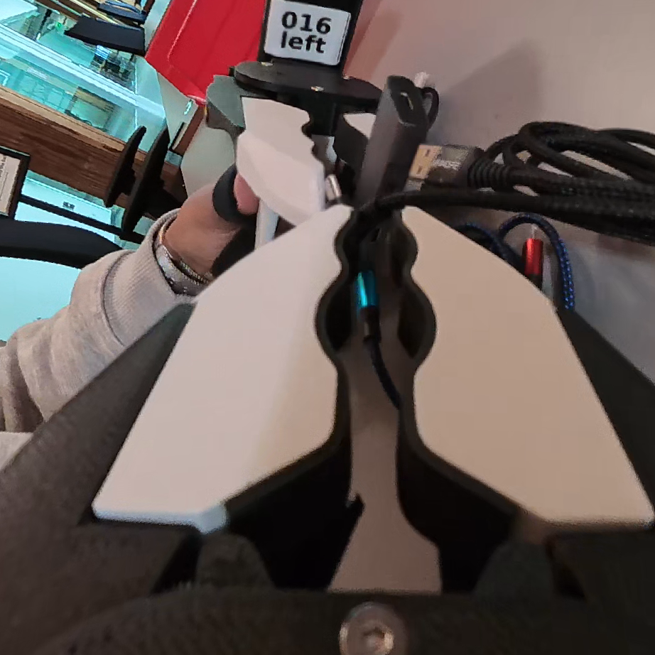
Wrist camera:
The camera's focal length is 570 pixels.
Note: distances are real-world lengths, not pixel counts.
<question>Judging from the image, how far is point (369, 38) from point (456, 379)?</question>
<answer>The distance is about 36.1 centimetres.</answer>
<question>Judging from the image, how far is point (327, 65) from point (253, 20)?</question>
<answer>The distance is about 18.2 centimetres.</answer>
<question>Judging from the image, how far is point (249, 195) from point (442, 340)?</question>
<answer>The distance is about 14.9 centimetres.</answer>
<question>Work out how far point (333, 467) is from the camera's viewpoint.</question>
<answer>Looks like 7.5 centimetres.</answer>
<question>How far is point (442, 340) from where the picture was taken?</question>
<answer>About 9.0 centimetres from the camera.</answer>
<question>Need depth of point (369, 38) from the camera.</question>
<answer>It's 37.5 centimetres away.</answer>
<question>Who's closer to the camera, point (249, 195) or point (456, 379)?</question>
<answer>Point (456, 379) is closer.</answer>
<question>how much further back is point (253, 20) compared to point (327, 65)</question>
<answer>My estimate is 13.9 centimetres.</answer>
